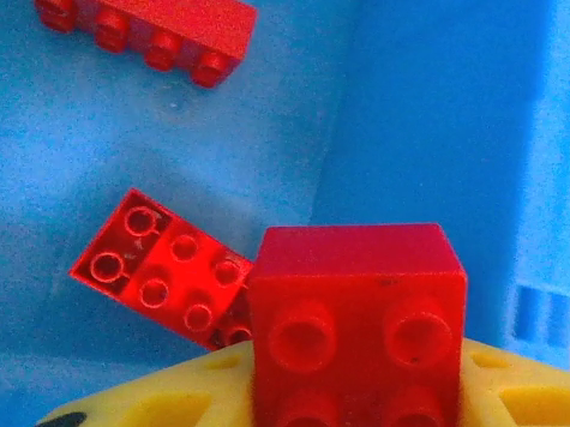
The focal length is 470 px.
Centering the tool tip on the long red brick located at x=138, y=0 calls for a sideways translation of 65 millimeters left.
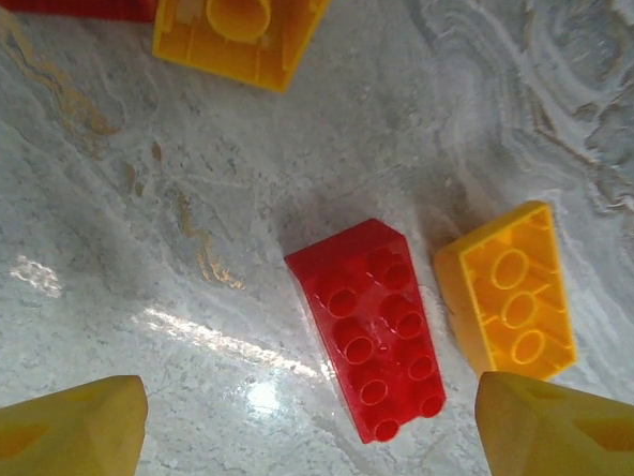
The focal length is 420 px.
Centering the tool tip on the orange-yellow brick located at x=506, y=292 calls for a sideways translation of 61 millimeters right.
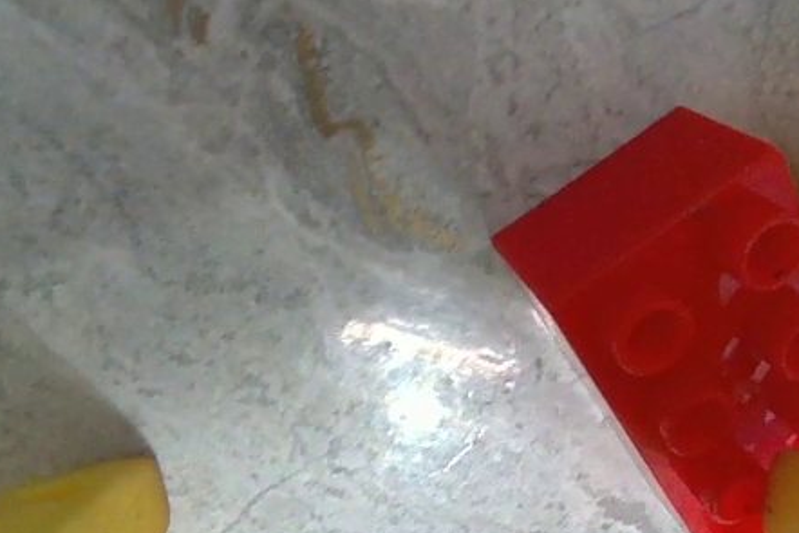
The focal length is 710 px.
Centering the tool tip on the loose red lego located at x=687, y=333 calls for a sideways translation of 25 millimeters right.
